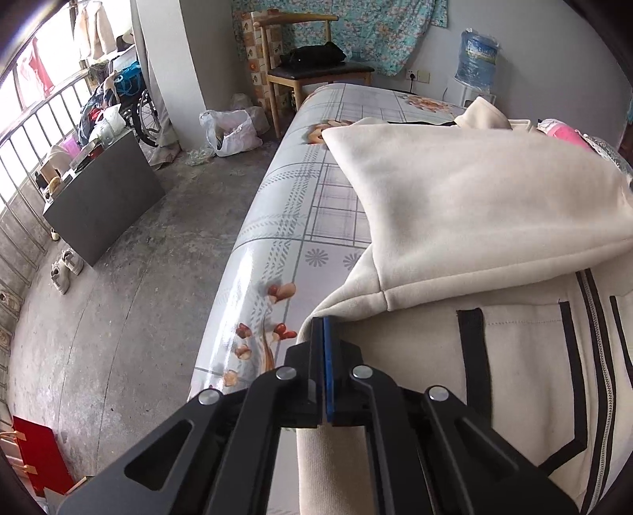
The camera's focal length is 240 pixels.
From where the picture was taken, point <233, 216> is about 0.889 m away.
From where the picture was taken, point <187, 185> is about 1.042 m away.
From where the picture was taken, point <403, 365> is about 0.113 m away.
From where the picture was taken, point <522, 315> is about 0.113 m away.
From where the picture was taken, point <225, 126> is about 1.053 m away.
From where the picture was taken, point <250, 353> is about 0.127 m away.
